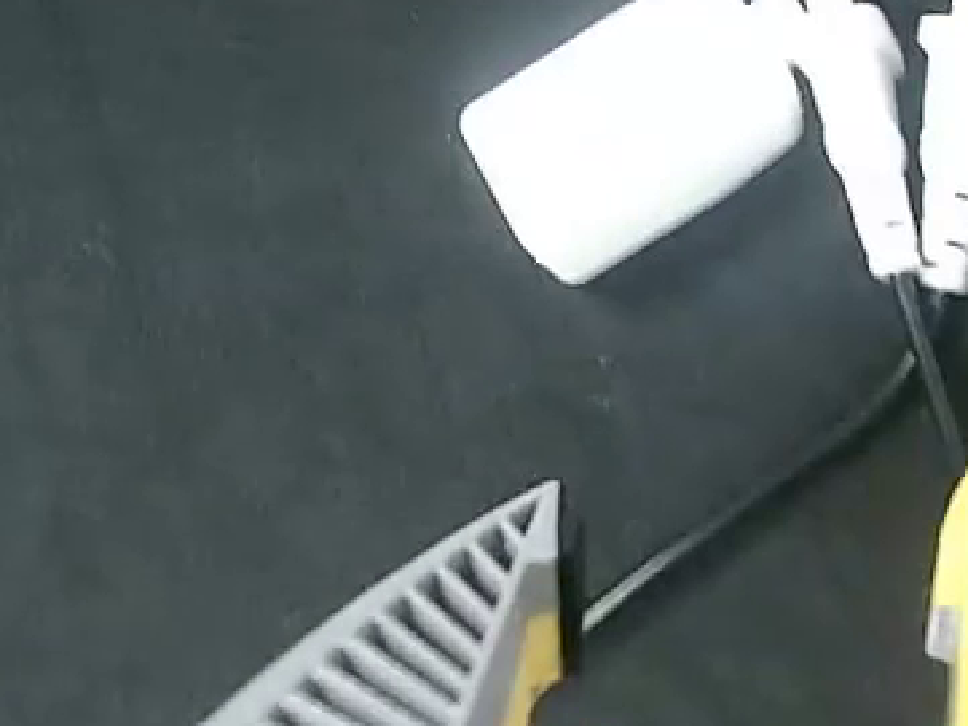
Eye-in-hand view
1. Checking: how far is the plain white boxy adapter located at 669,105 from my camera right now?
roughly 7.3 inches
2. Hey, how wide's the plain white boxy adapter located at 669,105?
roughly 1.3 inches
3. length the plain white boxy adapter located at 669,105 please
roughly 2.0 inches
